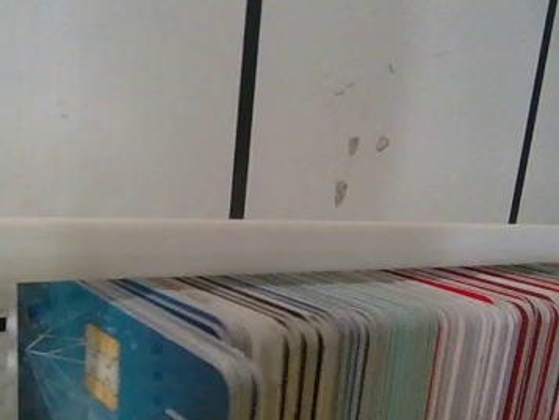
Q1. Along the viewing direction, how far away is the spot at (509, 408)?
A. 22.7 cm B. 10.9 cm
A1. B

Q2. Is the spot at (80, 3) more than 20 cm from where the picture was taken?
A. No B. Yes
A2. A

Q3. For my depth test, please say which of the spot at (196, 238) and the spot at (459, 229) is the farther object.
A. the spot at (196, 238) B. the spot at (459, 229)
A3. B

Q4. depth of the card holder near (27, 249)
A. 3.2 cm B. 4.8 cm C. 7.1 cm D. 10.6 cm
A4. C

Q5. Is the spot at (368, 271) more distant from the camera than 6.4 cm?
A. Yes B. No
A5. A

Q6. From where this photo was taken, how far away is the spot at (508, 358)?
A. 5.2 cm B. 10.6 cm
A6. B

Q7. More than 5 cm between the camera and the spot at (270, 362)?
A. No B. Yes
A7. B

